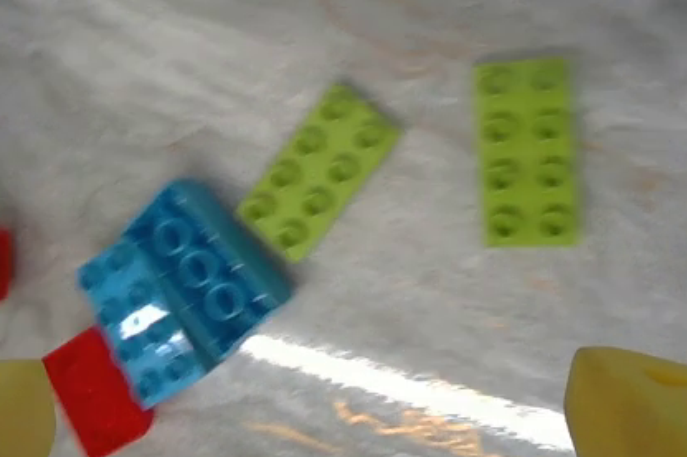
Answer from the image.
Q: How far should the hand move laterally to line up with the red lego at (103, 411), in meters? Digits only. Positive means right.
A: -0.081
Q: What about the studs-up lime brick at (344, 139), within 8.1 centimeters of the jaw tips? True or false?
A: false
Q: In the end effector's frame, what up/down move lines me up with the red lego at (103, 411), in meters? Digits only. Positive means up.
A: -0.139
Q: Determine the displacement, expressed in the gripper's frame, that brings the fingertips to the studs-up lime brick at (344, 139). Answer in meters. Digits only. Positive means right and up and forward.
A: 0.015, -0.029, 0.145
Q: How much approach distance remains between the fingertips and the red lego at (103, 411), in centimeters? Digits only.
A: 11.9
